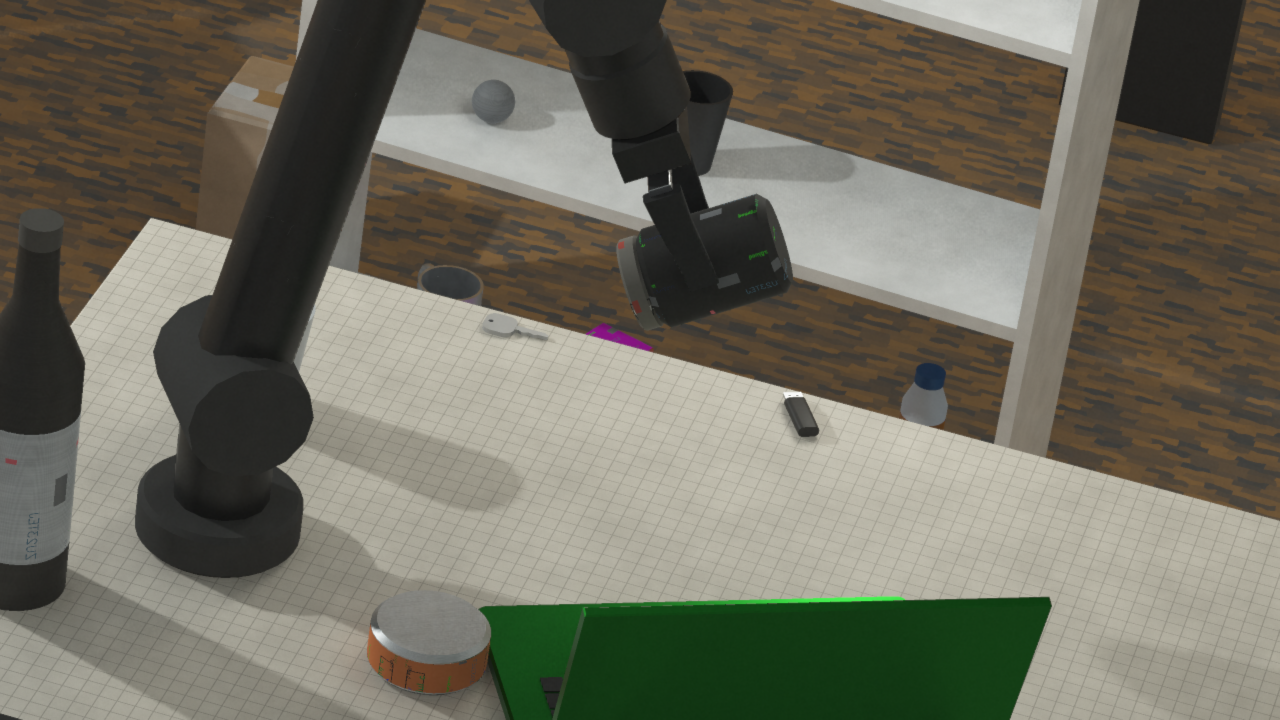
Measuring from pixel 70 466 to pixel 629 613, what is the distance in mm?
453

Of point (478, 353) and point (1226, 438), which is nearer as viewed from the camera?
point (478, 353)

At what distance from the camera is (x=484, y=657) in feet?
12.627

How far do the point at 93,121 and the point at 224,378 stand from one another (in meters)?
2.114

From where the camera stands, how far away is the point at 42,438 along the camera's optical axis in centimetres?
378.3

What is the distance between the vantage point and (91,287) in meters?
5.636

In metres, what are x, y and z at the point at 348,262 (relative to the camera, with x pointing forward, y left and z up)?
(5.655, 0.300, 0.100)

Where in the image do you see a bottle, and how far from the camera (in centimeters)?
[37, 421], 377.3 centimeters

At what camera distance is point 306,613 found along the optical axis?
3.902 m

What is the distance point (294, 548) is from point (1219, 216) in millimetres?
2296

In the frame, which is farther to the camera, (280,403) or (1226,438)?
(1226,438)

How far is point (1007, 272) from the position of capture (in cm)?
528.3

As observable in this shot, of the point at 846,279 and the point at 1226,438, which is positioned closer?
the point at 846,279

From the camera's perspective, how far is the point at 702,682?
367.5 cm

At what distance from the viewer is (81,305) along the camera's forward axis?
5.605 metres

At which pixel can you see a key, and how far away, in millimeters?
[508,327], 4244 millimeters

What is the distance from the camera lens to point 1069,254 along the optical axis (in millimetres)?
5284

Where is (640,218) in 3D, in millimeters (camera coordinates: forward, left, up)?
(5280, 0, 136)

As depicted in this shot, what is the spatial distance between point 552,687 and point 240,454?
0.276 m
